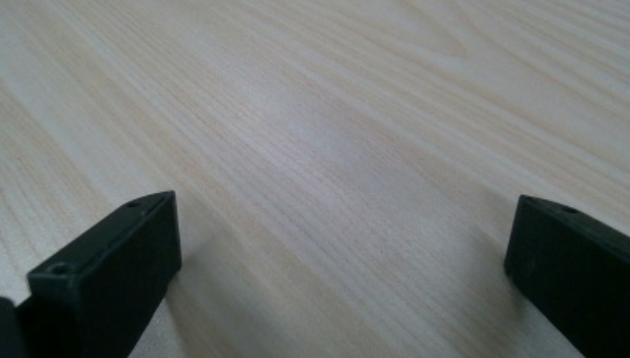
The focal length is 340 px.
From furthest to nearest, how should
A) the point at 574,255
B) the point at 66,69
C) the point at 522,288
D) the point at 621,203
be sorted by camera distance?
1. the point at 66,69
2. the point at 621,203
3. the point at 522,288
4. the point at 574,255

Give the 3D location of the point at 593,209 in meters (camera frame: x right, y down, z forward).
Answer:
(0.087, 0.010, 0.108)

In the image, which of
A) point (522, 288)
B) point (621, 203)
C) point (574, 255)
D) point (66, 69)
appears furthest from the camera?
point (66, 69)

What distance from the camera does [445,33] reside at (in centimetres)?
14.3

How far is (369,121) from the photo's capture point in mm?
121

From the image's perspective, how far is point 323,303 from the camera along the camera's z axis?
9.4 cm

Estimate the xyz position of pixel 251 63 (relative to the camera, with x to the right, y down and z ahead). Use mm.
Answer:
(-25, -45, 133)

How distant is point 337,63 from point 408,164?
0.050m

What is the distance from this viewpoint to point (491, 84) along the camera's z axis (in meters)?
0.130

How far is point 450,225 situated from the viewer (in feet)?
0.343

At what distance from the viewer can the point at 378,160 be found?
11.4 cm

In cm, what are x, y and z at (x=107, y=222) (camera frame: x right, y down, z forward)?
(-3.9, 0.8, 6.3)

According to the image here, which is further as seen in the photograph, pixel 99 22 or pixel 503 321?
pixel 99 22

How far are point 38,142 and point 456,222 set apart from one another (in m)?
0.142

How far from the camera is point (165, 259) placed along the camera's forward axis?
7.5 centimetres

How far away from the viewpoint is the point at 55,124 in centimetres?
11.8

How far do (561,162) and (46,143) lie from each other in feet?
0.576

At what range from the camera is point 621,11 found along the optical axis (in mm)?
150

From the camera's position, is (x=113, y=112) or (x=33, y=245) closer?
(x=33, y=245)

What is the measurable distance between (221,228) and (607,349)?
91mm

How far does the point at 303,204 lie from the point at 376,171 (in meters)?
0.027

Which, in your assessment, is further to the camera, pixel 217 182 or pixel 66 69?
pixel 66 69
